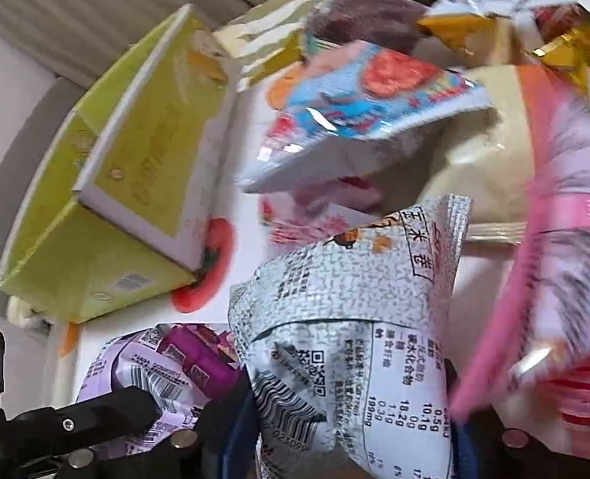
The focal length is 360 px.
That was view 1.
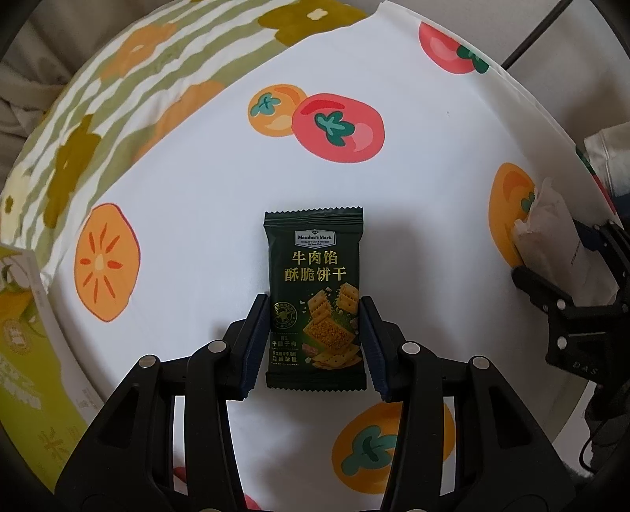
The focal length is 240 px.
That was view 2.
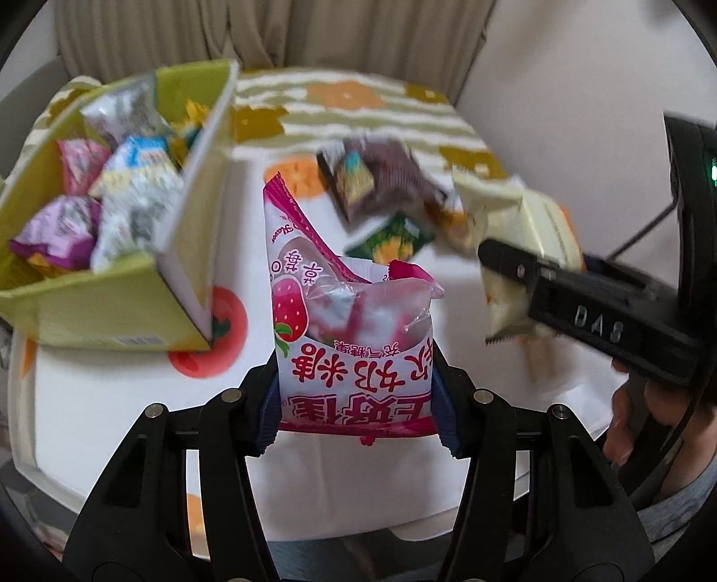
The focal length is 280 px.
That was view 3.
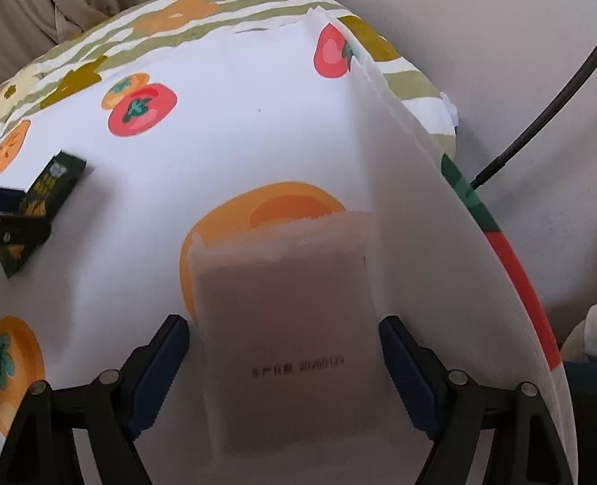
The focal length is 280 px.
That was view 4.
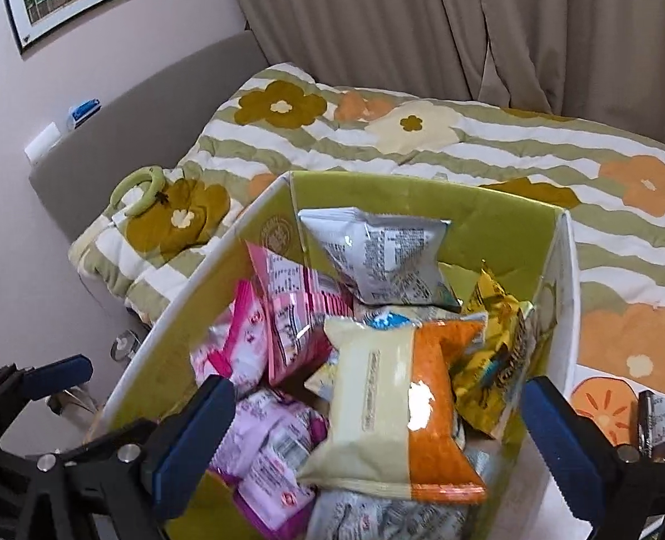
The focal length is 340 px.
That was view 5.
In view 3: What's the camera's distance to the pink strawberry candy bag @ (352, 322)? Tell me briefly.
I'd say 9.1 centimeters.
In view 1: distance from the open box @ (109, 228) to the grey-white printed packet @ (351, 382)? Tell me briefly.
The distance is about 18.7 centimeters.
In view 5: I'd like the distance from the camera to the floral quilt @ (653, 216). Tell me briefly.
The depth is 49.8 centimeters.
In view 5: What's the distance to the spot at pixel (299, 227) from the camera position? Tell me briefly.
It's about 33.0 centimeters away.
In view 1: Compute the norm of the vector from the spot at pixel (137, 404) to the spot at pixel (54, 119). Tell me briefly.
I'd say 157.3 centimeters.
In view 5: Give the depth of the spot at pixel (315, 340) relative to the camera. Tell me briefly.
Close to 23.8 centimeters.
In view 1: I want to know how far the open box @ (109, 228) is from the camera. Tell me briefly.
21.2 centimeters.
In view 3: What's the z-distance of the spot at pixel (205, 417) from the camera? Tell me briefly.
The depth is 6.3 centimeters.
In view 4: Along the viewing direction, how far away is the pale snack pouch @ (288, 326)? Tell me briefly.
It's 10.6 centimeters away.
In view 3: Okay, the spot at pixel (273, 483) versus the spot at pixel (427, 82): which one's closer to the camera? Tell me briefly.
The spot at pixel (273, 483).
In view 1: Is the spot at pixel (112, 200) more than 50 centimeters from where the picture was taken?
No.
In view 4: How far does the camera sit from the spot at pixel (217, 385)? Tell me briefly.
I'd say 10.2 centimeters.
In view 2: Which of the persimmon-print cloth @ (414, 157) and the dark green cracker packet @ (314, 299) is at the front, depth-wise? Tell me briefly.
The dark green cracker packet is closer.
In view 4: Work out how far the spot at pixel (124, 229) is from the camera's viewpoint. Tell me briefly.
Its depth is about 12.7 centimeters.
